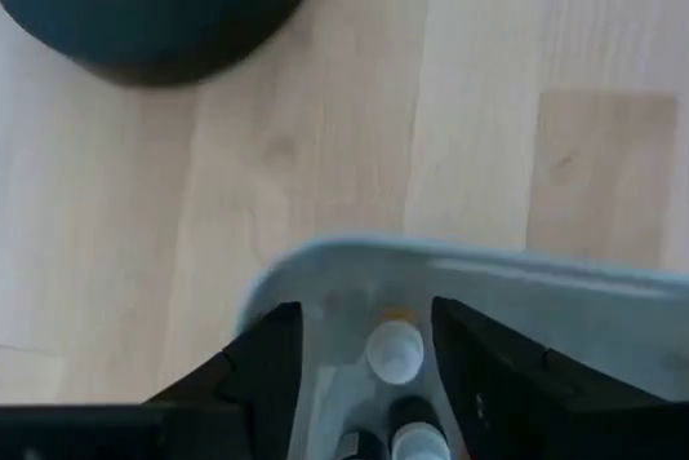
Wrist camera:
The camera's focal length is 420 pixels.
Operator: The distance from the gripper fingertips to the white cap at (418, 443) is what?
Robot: 1.9in
